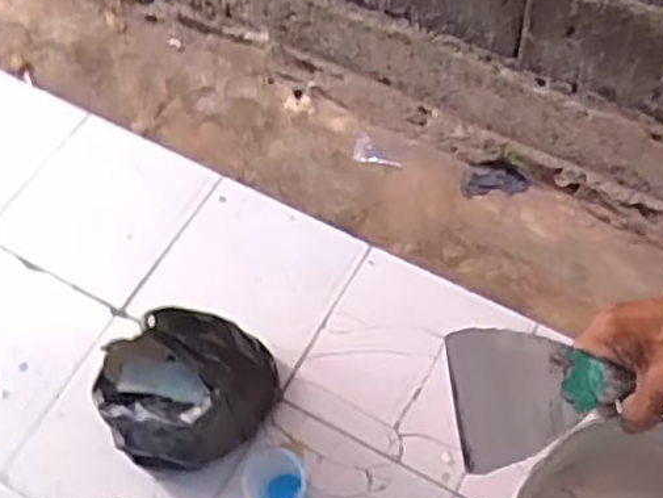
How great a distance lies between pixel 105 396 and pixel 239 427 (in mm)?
209

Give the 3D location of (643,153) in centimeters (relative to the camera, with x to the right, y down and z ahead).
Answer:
(52.1, -16.0, 132.9)

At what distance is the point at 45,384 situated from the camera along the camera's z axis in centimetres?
137.7

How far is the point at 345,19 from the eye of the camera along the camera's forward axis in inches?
56.83

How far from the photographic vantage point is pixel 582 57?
124.1 cm

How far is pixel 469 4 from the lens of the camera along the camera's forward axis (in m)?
1.268

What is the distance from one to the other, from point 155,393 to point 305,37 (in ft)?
2.346

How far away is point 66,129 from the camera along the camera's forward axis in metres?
1.586

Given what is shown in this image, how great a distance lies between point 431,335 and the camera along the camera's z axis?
1.375 m

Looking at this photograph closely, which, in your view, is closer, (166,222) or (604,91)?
(604,91)

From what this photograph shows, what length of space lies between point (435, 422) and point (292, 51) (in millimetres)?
763

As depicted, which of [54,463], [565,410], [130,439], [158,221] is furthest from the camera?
[158,221]

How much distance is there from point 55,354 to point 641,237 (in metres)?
1.048

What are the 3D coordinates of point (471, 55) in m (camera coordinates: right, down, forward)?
(0.237, -0.325, 1.357)

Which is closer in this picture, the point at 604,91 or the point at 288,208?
the point at 604,91

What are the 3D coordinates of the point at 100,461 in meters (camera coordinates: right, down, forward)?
(-0.364, 0.336, 1.301)

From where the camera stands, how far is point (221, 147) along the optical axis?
5.331ft

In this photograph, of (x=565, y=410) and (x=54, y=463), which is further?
(x=54, y=463)

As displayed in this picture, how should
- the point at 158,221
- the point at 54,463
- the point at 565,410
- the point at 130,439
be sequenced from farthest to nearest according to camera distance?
the point at 158,221
the point at 54,463
the point at 130,439
the point at 565,410

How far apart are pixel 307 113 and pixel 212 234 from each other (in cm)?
34.5

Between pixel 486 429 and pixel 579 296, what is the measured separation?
3.104ft

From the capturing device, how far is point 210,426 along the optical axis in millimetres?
1169

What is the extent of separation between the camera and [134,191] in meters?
1.516
